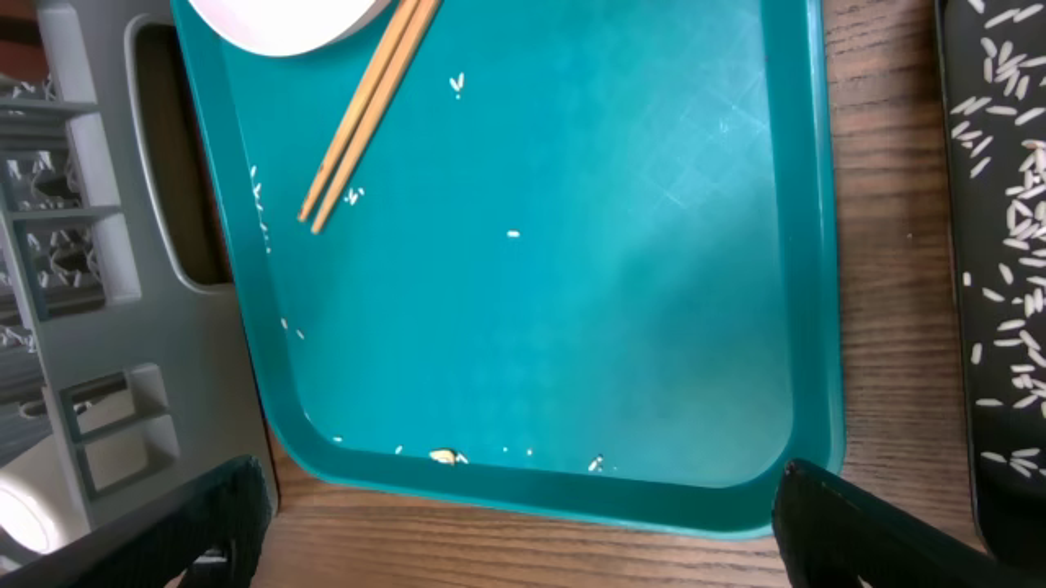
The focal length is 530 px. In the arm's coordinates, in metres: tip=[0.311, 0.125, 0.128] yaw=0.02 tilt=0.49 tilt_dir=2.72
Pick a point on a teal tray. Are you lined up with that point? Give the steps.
Teal tray: pixel (618, 337)
Where the gripper would land: (664, 312)
Error right in the image ≈ -0.018 m
Error up in the image ≈ -0.013 m
Image right, in the arm's axes = (cos(yaw), sin(yaw)) = (cos(0.02), sin(0.02)) = (1.000, 0.020)
Image up, in the arm's axes = (-sin(yaw), cos(yaw)) = (-0.020, 1.000)
Move = error right * image right + error up * image up = -0.018 * (1.000, 0.020) + (-0.013) * (-0.020, 1.000) = (-0.018, -0.013) m
Target = tip + move = (0.311, 0.125) + (-0.018, -0.013) = (0.293, 0.112) m
Length of the move = sqrt((-0.018)^2 + (-0.013)^2) = 0.022 m
Lined up (within 0.02 m)? 0.022 >= 0.02, so no
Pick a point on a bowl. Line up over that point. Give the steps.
Bowl: pixel (273, 26)
Where the gripper would land: (664, 312)
Error right in the image ≈ -0.195 m
Error up in the image ≈ 0.125 m
Image right, in the arm's axes = (cos(yaw), sin(yaw)) = (cos(0.02), sin(0.02)) = (1.000, 0.020)
Image up, in the arm's axes = (-sin(yaw), cos(yaw)) = (-0.020, 1.000)
Move = error right * image right + error up * image up = -0.195 * (1.000, 0.020) + 0.125 * (-0.020, 1.000) = (-0.198, 0.121) m
Target = tip + move = (0.311, 0.125) + (-0.198, 0.121) = (0.113, 0.246) m
Length of the move = sqrt((-0.198)^2 + 0.121^2) = 0.232 m
Lined up before moving (within 0.02 m)? 0.232 >= 0.02, so no
